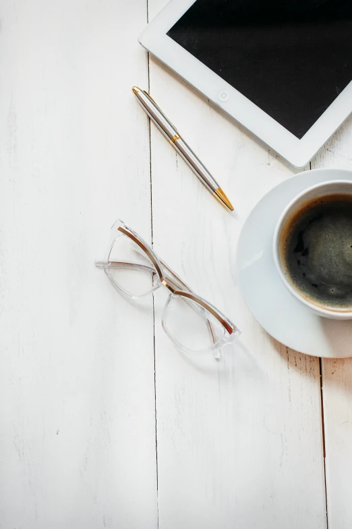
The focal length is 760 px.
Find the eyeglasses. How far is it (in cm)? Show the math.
Location: (181, 298)
Opposite edges: (110, 240), (222, 346)
Span in pixels = √((222 − 110)² + (346 − 240)²) = 154 px
Physical span ≈ 13.3 cm
Distance = focal length × physical span ÷ span in pixels = 760 × 13.3 ÷ 154 = 65.6 cm
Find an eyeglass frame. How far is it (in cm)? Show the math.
Location: (169, 284)
Opposite edges: (111, 238), (231, 341)
Span in pixels = √((231 − 111)² + (341 − 238)²) = 158 px
Physical span ≈ 13.4 cm
Distance = focal length × physical span ÷ span in pixels = 760 × 13.4 ÷ 158 = 64.5 cm
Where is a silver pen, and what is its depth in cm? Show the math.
Location: (181, 144)
Opposite edges: (133, 86), (232, 211)
Span in pixels = √((232 − 133)² + (211 − 86)²) = 159 px
Physical span ≈ 13.6 cm
Distance = focal length × physical span ÷ span in pixels = 760 × 13.6 ÷ 159 = 65.0 cm
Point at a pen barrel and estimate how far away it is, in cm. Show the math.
Location: (195, 165)
Opposite edges: (176, 140), (216, 189)
Span in pixels = √((216 − 176)² + (189 − 140)²) = 63 px
Physical span ≈ 5.4 cm
Distance = focal length × physical span ÷ span in pixels = 760 × 5.4 ÷ 63 = 65.1 cm
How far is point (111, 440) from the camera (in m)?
0.657
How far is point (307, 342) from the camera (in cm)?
60.8
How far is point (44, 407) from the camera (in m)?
0.664
